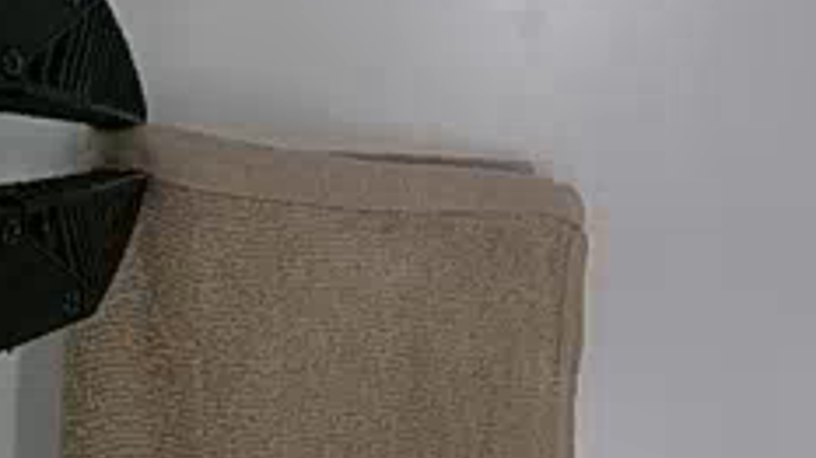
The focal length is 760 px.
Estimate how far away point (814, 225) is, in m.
0.35
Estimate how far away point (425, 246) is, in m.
0.25
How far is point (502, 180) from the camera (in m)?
0.26
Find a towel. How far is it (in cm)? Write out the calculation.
Position in the image: (341, 375)
Opposite edges: (68, 346), (579, 362)
Apparent size = sqrt((579 - 68)^2 + (362 - 346)^2) = 511 px
Physical size ≈ 16.7 cm
Depth = focal length * physical size / apparent size = 760 * 16.7 / 511 = 24.8 cm
